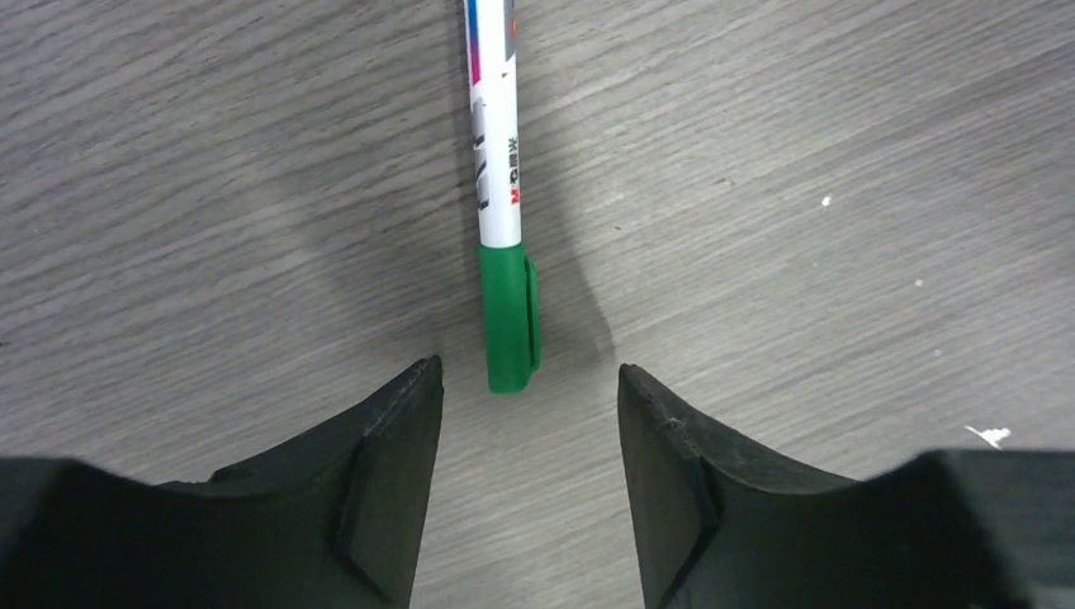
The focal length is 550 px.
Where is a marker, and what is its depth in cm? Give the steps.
Pixel: (501, 190)
Opposite edges: (477, 197), (520, 194)
Size in pixels = sqrt((520 - 477)^2 + (197 - 194)^2) = 43 px
Real size: about 1.0 cm
Depth = focal length * real size / size in pixels = 550 * 1.0 / 43 = 12.8 cm
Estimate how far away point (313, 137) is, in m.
0.124
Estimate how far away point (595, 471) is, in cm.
18.0
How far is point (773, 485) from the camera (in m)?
0.067
